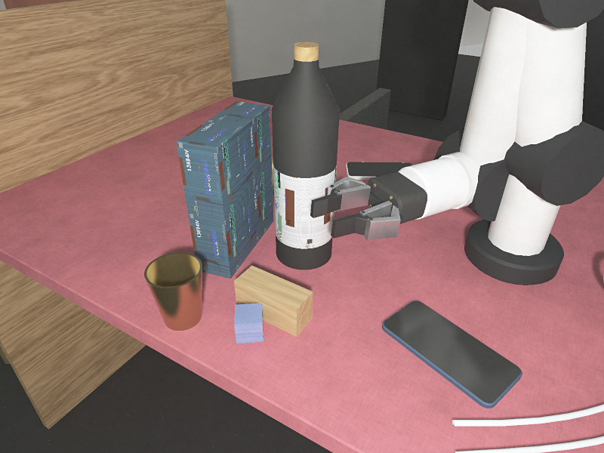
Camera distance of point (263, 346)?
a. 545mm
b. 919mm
a
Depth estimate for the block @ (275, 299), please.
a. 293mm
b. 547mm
b
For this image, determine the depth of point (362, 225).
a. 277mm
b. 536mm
b
